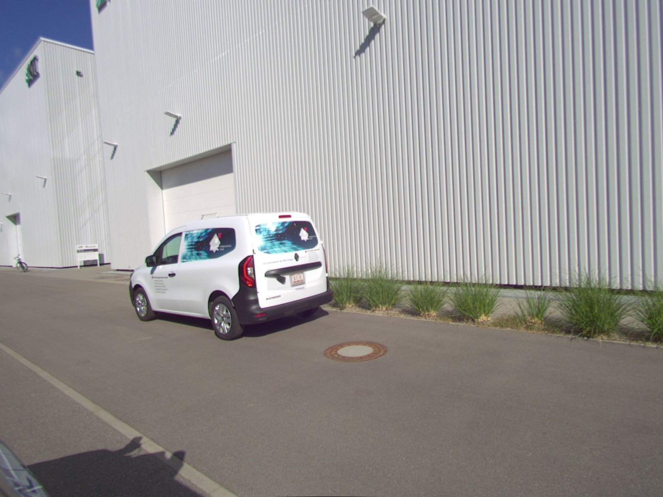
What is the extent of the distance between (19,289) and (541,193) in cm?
1871

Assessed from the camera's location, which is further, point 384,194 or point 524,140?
point 384,194

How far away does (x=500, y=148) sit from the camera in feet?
25.8

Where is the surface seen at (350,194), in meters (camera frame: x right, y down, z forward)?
(0.47, -1.30, 10.35)

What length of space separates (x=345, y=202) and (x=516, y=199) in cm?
413

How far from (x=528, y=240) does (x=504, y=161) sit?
5.00ft

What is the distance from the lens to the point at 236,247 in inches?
226

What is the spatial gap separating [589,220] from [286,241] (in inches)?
202

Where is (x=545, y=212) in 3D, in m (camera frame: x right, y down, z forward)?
(3.84, -0.64, 7.47)

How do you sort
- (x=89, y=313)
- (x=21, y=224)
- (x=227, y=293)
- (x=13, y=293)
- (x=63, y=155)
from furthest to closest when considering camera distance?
(x=21, y=224) > (x=63, y=155) > (x=13, y=293) > (x=89, y=313) > (x=227, y=293)

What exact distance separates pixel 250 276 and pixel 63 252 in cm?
2675

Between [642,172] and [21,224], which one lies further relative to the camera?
[21,224]

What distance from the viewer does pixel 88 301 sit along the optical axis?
11.0 metres

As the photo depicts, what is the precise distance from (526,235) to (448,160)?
6.98 feet

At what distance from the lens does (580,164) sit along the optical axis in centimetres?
707

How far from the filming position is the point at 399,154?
934cm

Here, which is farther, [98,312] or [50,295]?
[50,295]

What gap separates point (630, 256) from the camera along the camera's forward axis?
665 cm

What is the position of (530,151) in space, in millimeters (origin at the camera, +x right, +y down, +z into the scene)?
(3617, -1722, 7542)

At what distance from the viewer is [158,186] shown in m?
18.2

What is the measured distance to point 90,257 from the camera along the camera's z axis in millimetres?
27213

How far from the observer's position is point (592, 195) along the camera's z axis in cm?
704

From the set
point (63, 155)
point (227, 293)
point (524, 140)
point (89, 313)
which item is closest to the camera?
point (227, 293)
